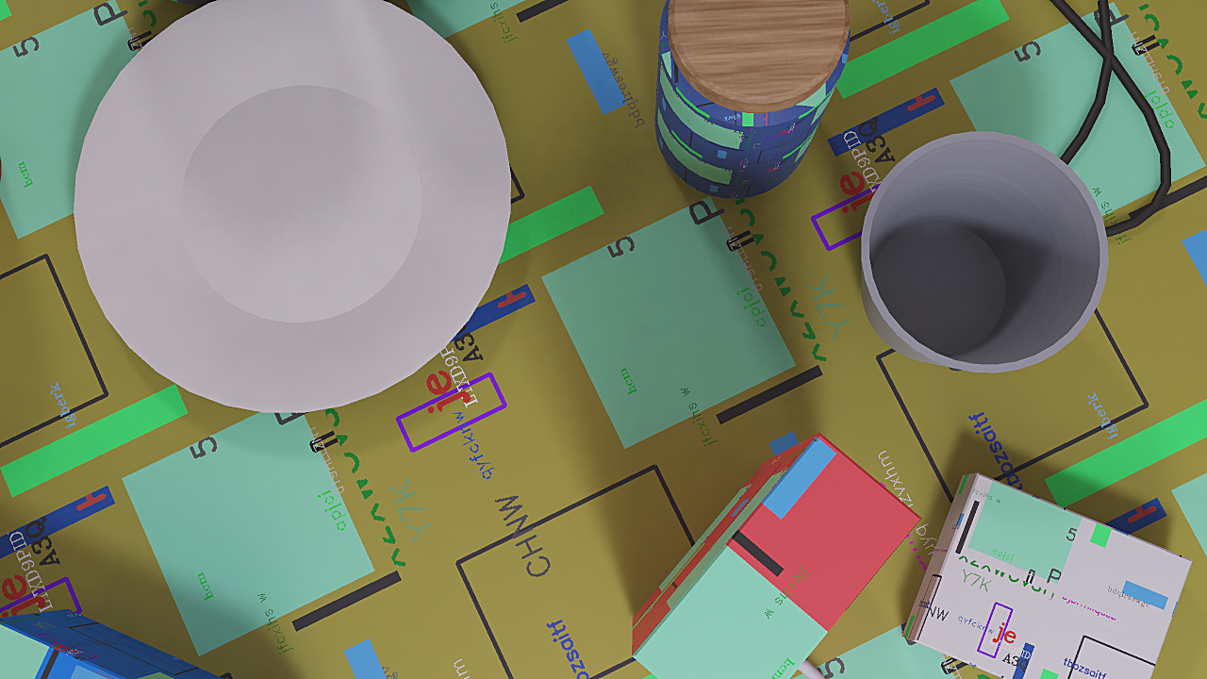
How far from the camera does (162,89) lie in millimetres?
599

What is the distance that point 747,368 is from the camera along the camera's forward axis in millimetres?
592

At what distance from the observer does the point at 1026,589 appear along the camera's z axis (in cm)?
55.1

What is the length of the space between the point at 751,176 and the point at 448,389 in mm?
154

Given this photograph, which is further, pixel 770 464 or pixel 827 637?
pixel 827 637

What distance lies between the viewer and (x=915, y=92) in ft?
1.990

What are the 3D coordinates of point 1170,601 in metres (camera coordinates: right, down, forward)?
(0.221, 0.102, 0.549)

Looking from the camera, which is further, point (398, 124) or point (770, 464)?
point (398, 124)

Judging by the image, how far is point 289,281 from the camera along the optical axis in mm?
597

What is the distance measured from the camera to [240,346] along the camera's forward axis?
0.587m

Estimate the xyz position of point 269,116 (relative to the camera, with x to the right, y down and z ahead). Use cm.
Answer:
(-14.4, -9.6, 60.7)

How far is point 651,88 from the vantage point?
1.999 ft

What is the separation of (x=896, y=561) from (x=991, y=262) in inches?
5.17

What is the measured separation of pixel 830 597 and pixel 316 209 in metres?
0.302

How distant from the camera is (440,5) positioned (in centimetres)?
61.6

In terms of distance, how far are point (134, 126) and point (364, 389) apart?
0.152 metres

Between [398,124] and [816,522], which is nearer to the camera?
[816,522]
